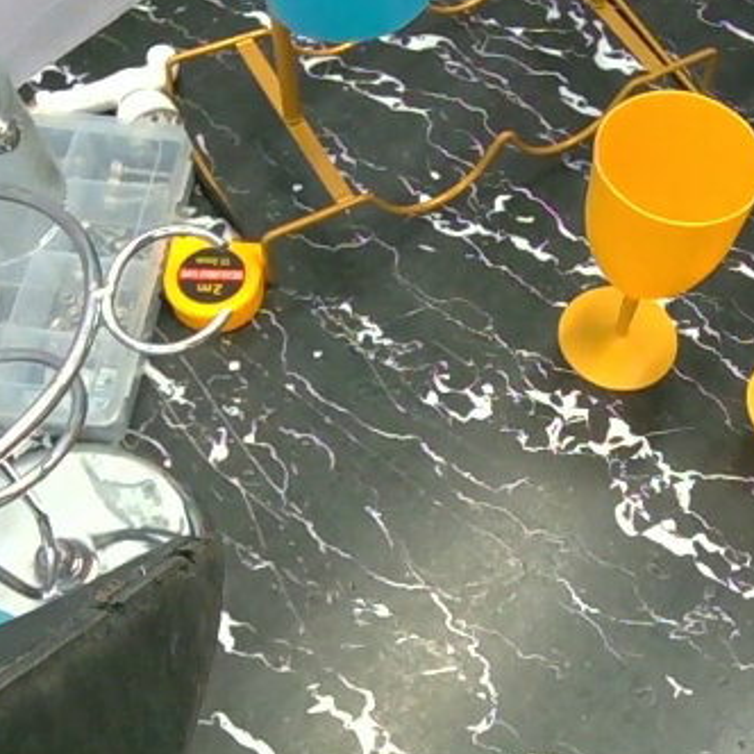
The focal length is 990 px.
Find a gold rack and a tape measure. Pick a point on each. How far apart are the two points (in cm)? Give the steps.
Gold rack: at (664, 60), depth ≈ 72.3 cm
Tape measure: at (216, 275), depth ≈ 57.8 cm
Gap in the image plane ≈ 33.9 cm
Depth gap = 72.3 - 57.8 = 14.5 cm
Distance = sqrt(gap in the image plane^2 + depth gap^2) = sqrt(33.9^2 + 14.5^2) = 36.9 cm
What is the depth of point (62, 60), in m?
0.664
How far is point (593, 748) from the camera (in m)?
0.508
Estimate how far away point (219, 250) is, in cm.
58.6
